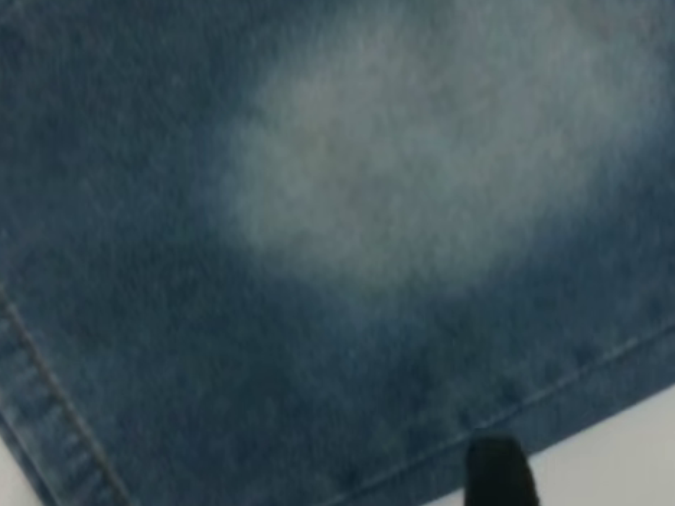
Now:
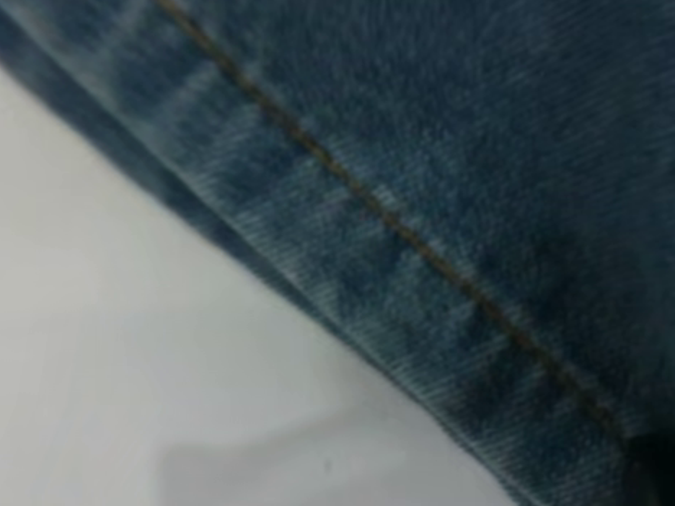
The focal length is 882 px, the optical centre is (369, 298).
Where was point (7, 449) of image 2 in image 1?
out of view
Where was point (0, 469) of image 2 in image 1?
out of view
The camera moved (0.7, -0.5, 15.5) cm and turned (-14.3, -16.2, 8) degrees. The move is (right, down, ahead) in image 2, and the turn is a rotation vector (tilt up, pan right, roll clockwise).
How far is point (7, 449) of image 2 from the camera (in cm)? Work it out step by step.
Same point in image 1: out of view, so can't triangulate
Depth by eye ~ 12.8 cm
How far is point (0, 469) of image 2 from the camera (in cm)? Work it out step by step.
Same point in image 1: out of view, so can't triangulate
Depth by eye ~ 12.9 cm
